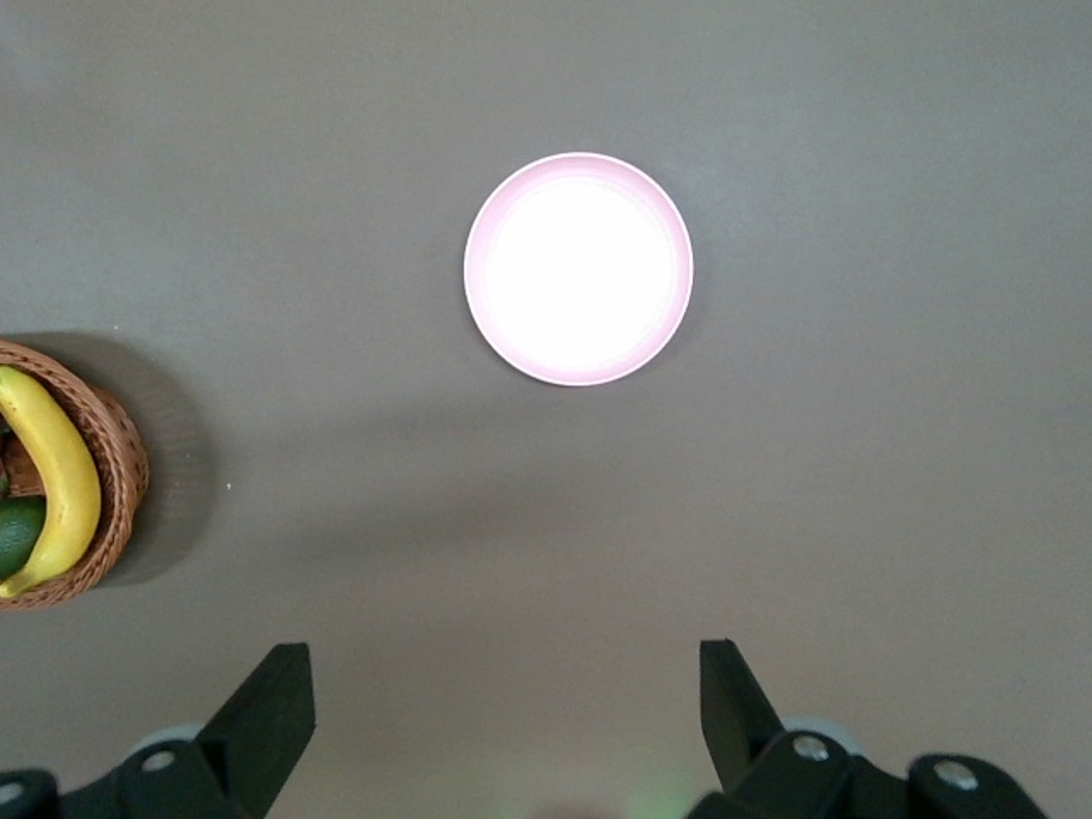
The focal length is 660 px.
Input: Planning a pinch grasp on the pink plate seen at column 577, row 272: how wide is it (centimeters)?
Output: ~19.6 centimeters
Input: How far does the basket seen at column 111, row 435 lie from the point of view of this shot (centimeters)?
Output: ~55.5 centimeters
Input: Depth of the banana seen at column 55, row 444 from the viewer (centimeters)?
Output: ~57.3 centimeters
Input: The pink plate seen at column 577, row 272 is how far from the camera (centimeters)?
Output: ~58.3 centimeters
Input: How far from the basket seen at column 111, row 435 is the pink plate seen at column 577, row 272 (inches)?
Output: ~16.6 inches
